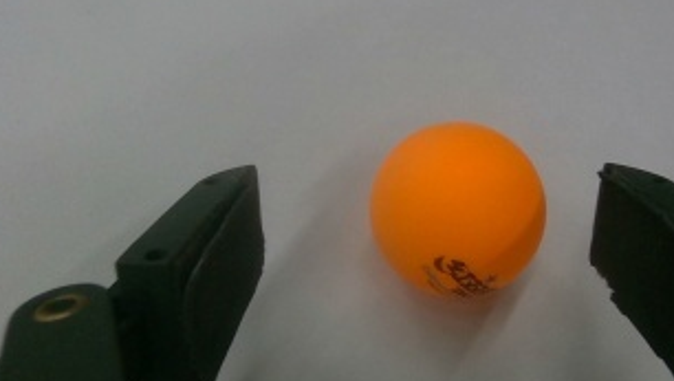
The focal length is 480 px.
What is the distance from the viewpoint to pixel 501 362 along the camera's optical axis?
0.112 metres

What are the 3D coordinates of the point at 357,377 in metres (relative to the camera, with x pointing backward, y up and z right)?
(-0.110, -0.042, 0.005)

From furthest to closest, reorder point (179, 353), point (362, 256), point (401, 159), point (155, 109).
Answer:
1. point (155, 109)
2. point (362, 256)
3. point (401, 159)
4. point (179, 353)

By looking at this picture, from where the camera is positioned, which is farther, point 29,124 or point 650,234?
point 29,124

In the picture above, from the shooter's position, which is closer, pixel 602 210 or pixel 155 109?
pixel 602 210

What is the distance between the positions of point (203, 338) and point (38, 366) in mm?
21

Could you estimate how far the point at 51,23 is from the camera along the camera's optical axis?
0.537 ft

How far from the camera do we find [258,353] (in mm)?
112

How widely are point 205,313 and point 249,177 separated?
0.029 meters

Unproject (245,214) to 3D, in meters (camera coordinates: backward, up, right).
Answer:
(-0.088, -0.004, -0.016)

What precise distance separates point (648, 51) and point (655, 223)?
13.7 cm

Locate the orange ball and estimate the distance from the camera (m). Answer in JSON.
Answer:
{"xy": [457, 205], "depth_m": 0.093}

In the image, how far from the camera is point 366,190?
0.445 feet

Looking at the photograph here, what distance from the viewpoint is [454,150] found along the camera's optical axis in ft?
0.316

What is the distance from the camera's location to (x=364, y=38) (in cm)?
16.8

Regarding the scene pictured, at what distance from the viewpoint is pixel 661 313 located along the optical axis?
0.072 metres

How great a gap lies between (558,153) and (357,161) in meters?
0.064

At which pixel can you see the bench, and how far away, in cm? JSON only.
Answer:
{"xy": [133, 34], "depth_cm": 16.3}

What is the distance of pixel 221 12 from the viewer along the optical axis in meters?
0.171
